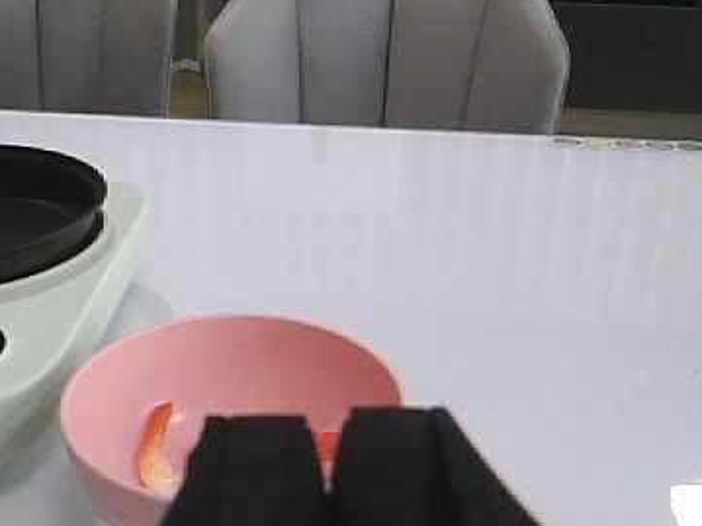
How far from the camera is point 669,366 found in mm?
534

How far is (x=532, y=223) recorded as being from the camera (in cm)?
71.1

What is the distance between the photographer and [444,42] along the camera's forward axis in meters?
1.305

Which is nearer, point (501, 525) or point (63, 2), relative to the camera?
point (501, 525)

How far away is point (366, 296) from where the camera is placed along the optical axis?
588 mm

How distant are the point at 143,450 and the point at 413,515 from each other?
1.043ft

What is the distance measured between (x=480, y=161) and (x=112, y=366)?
1.655 ft

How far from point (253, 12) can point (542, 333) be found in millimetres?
836

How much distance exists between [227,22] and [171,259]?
2.312 feet

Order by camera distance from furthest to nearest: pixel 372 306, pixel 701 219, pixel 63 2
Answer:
pixel 63 2
pixel 701 219
pixel 372 306

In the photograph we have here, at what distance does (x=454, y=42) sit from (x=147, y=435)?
3.271 ft

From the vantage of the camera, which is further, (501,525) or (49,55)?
(49,55)

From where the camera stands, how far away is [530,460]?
0.449 meters

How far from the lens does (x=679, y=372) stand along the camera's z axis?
1.740 feet

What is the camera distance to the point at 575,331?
0.565m

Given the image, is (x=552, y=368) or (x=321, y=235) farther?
(x=321, y=235)

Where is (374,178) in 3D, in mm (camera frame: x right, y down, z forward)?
(19, -68, 781)

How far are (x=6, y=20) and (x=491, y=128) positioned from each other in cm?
94.5

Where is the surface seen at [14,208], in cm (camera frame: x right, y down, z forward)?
(-19.3, -3.1, 54.3)

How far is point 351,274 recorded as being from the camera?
2.020 feet

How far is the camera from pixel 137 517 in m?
0.325

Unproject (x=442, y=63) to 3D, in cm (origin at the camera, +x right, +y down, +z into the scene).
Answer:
(12.5, -27.2, 131.0)

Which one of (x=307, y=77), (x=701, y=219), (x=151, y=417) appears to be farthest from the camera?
(x=307, y=77)
